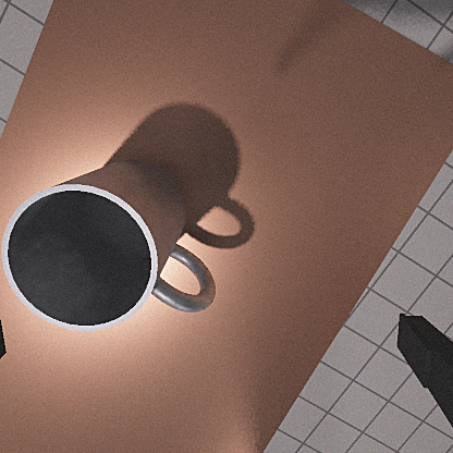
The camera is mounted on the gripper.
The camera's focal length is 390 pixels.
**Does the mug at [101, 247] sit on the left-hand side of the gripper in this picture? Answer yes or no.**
Yes.

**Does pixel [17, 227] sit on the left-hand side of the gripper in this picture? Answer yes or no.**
Yes.

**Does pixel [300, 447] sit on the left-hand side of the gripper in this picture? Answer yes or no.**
No.

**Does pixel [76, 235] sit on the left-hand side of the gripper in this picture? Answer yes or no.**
Yes.

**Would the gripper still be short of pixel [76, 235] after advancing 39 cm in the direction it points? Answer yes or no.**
No.

